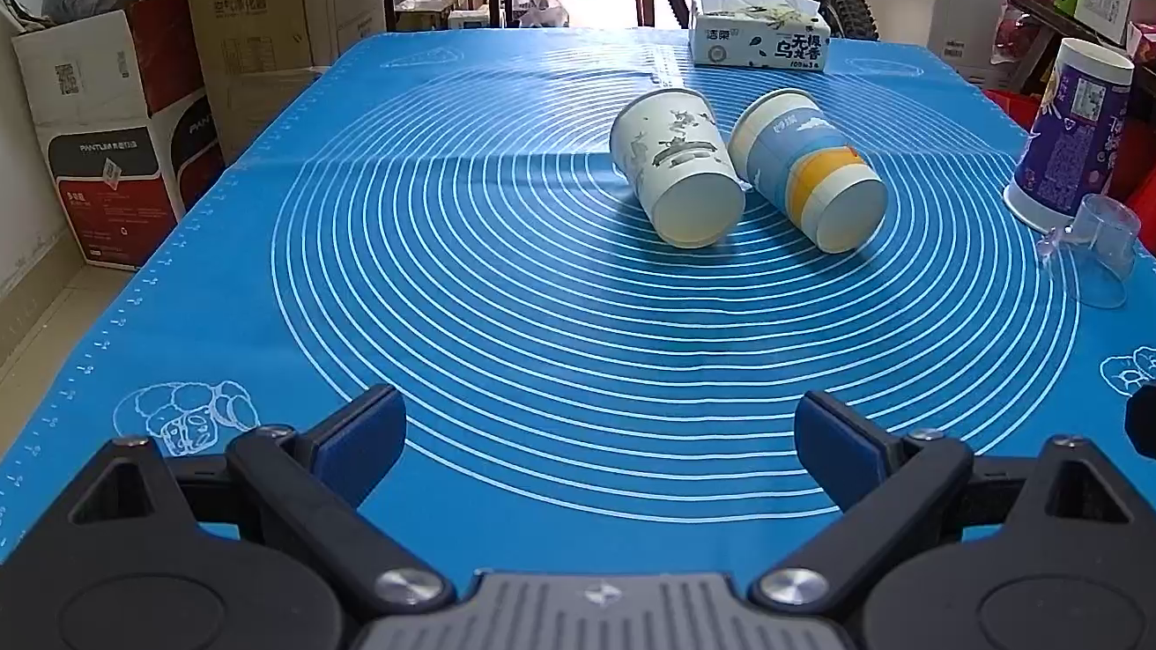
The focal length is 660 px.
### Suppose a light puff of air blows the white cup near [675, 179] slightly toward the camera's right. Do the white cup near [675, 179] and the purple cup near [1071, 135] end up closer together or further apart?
Closer together.

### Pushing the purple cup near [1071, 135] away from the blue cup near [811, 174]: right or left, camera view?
Right.

